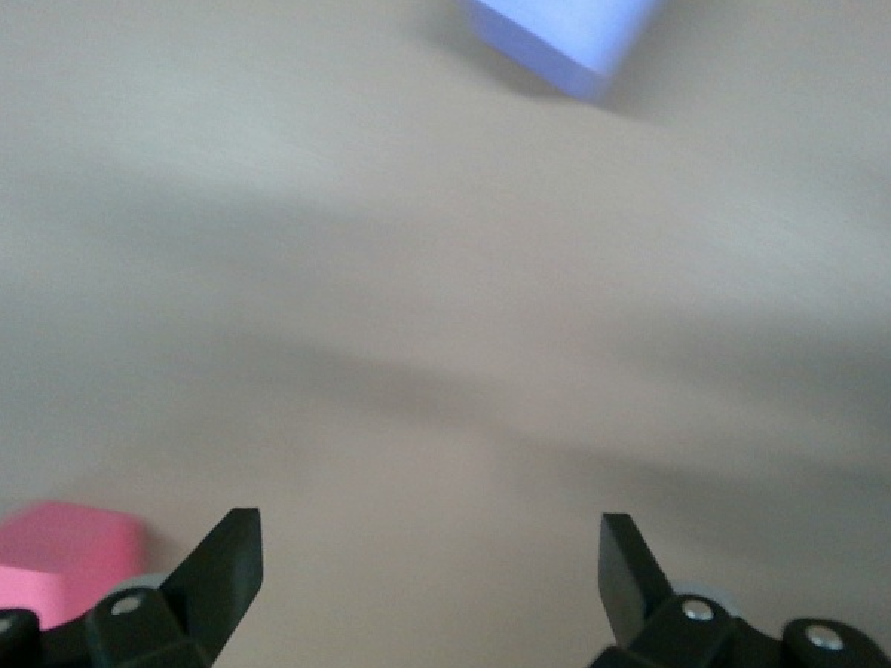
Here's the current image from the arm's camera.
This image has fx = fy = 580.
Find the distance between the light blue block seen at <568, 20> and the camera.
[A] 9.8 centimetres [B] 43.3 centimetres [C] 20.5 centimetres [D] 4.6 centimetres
C
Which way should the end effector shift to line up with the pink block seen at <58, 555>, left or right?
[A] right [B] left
B
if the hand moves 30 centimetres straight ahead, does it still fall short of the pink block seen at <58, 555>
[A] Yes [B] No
B
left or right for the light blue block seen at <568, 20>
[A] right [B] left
A
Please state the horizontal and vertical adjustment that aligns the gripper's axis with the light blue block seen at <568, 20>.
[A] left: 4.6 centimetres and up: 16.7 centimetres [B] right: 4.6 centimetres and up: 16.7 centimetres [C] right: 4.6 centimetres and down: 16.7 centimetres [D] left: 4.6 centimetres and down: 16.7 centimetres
B
